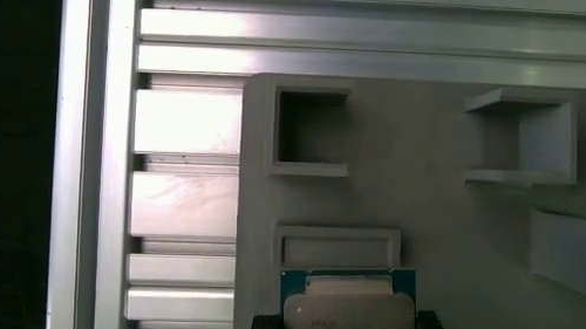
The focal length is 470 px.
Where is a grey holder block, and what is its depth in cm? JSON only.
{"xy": [527, 125], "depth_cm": 21.9}
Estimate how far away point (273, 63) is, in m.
0.230
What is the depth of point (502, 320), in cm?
22.4
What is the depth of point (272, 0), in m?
0.232
